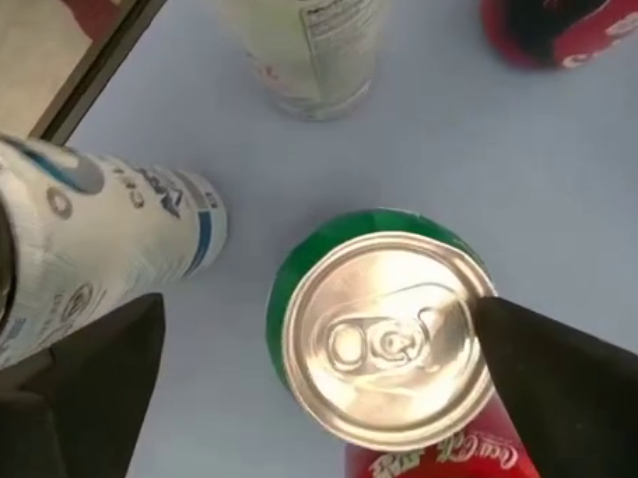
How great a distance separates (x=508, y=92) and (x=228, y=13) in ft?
0.515

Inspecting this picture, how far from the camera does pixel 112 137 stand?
23.0 centimetres

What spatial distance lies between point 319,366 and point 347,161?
12.9 cm

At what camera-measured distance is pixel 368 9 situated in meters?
0.113

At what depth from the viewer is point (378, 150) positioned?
22.0cm

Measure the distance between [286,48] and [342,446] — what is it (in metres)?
0.185

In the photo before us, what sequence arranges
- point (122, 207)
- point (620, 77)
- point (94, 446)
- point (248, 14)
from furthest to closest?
point (620, 77)
point (122, 207)
point (248, 14)
point (94, 446)

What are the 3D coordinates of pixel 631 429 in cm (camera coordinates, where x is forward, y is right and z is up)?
(7.0, 4.6, -2.8)

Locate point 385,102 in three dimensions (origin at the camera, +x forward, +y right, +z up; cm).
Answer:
(21.9, 3.1, 6.5)

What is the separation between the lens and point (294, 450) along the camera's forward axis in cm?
22.3

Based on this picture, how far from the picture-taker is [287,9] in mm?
94

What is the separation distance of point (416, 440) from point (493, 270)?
0.125 meters

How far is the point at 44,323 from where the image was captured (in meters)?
0.094

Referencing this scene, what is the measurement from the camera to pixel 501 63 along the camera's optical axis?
21.4 cm

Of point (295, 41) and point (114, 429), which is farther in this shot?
point (295, 41)

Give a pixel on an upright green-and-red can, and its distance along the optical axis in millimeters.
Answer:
(391, 340), 115 millimeters

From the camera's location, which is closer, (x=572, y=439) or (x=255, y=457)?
(x=572, y=439)

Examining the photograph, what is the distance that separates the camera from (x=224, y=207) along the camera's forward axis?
0.734 feet
